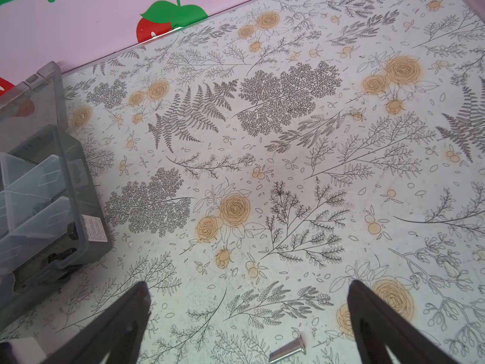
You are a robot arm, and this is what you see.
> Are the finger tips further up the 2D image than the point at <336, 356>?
yes
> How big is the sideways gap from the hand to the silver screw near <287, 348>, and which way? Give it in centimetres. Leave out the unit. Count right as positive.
3.8
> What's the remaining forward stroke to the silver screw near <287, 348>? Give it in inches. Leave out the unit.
1.9
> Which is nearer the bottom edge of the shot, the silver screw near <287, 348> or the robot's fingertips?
the silver screw near <287, 348>
